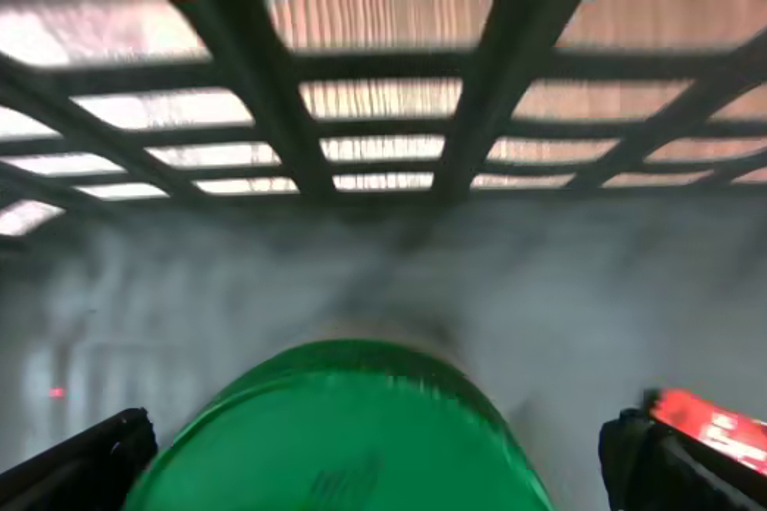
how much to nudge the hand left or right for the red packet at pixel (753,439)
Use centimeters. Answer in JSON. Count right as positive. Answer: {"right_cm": 10.8}
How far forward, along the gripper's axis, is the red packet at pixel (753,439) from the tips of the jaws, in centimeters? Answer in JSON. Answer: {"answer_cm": 3.1}
